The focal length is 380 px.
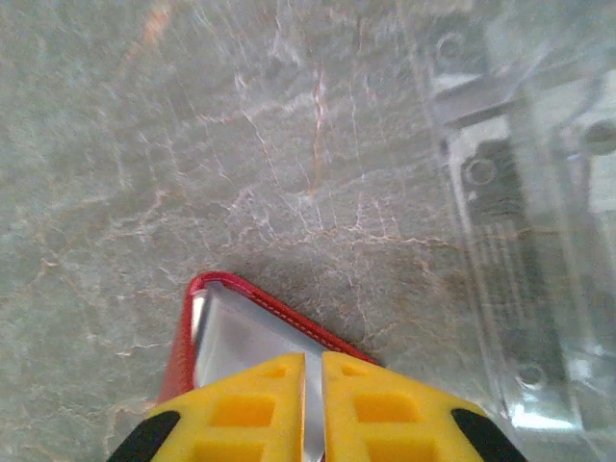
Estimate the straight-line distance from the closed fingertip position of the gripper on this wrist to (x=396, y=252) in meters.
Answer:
0.050

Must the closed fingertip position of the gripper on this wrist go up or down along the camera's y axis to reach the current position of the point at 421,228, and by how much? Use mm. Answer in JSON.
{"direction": "up", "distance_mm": 35}

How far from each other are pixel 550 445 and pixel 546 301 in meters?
0.044

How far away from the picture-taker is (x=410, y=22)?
0.113 meters

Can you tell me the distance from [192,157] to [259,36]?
0.182 ft

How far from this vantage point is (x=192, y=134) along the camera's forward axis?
157 millimetres

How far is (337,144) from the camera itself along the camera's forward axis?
129mm

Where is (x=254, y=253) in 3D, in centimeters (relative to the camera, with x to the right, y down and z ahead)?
(-2.3, 1.0, 15.0)

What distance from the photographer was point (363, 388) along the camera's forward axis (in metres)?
0.072

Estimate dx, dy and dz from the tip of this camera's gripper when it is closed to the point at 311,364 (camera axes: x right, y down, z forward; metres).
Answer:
(-0.001, 0.015, 0.045)

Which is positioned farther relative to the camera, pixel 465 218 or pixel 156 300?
pixel 156 300

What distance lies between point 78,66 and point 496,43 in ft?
0.613

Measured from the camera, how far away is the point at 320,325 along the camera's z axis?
0.461 feet

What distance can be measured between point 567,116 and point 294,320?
0.109 m

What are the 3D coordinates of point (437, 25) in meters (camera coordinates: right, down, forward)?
(0.037, -0.060, 0.110)

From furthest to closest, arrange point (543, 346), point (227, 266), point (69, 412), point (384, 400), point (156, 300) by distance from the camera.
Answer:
1. point (69, 412)
2. point (156, 300)
3. point (227, 266)
4. point (543, 346)
5. point (384, 400)

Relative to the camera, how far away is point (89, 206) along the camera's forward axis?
0.635 feet

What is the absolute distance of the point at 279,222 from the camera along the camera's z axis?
0.469 ft

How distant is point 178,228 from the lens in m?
0.167

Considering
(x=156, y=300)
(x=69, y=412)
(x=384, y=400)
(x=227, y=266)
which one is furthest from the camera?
(x=69, y=412)

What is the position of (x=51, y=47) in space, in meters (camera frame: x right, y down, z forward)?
(-0.134, -0.093, 0.192)

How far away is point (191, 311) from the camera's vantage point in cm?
16.6

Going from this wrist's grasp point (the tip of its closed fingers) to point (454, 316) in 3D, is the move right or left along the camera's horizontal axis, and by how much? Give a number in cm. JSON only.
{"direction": "right", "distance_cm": 4.5}

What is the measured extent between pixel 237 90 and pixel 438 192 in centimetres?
8.5

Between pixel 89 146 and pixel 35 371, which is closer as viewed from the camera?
pixel 89 146

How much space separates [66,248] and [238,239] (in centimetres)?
11.9

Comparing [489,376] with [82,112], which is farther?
[82,112]
